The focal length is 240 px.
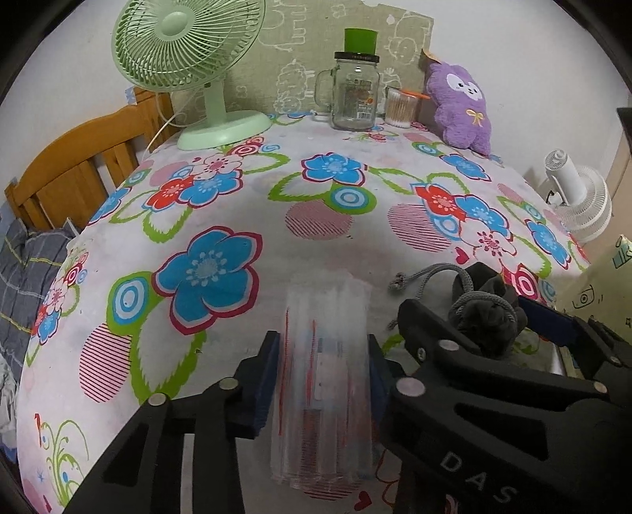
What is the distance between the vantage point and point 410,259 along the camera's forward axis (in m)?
0.17

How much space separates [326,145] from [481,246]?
0.23 meters

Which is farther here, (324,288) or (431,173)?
(431,173)

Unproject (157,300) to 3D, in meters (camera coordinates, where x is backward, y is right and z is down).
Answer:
(-0.140, -0.111, 0.017)

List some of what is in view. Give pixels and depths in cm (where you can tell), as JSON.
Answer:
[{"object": "wooden headboard", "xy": [78, 166]}, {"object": "clear plastic packet", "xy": [324, 380]}, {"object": "floral tablecloth", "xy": [244, 198], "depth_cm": 21.3}]

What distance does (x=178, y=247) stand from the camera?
0.17 m

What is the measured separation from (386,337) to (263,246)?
105 mm

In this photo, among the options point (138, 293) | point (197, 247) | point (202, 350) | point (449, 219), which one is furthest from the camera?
point (449, 219)

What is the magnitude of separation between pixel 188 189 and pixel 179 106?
1.173 feet

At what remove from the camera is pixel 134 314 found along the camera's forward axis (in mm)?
132

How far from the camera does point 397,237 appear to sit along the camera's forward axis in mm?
182

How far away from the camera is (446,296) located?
148 millimetres

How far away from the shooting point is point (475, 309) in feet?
0.34

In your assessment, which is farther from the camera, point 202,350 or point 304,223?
point 304,223

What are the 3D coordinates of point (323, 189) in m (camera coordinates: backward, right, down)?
(-0.222, 0.005, -0.082)

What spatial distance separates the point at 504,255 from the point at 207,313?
9.67 inches

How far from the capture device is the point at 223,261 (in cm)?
16.3

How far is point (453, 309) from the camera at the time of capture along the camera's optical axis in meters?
0.12
